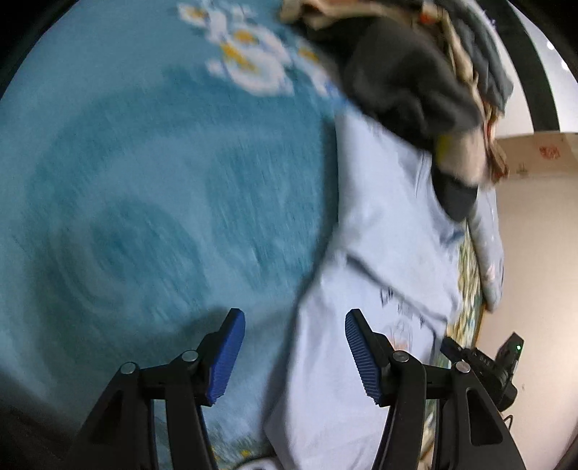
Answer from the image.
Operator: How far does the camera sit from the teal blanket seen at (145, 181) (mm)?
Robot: 91 mm.
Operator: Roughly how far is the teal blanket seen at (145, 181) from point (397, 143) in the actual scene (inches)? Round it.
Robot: 9 in.
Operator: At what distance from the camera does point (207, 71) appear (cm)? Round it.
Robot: 11 cm.
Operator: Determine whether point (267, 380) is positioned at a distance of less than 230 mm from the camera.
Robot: Yep.
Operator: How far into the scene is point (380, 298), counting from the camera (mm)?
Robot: 181 mm.
